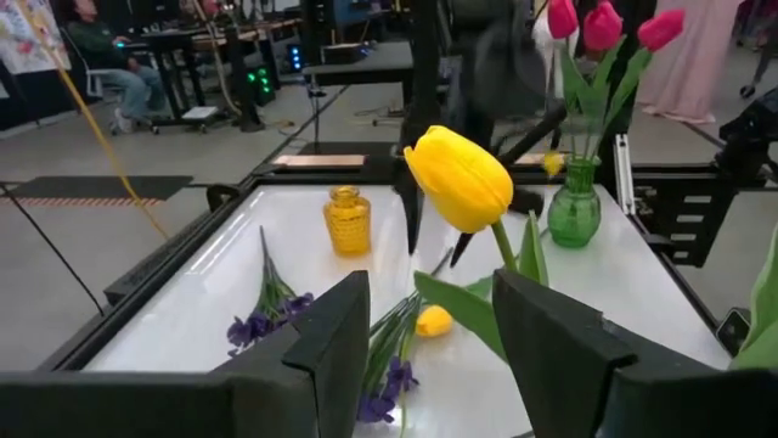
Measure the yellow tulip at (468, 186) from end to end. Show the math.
Real size ≈ 4.5 cm
Edges: (425, 133), (496, 220)
Size in pixels = √((496 − 425)² + (220 − 133)²) = 112 px
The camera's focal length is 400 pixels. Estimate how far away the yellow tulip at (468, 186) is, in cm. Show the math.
Distance from the camera = focal length × real size / size in pixels = 400 × 4.5 / 112 = 16.1 cm
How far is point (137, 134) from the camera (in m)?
4.472
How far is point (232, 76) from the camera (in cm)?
436.8
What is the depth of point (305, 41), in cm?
139.4
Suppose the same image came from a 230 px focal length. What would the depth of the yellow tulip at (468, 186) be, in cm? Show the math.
Distance from the camera = focal length × real size / size in pixels = 230 × 4.5 / 112 = 9.2 cm
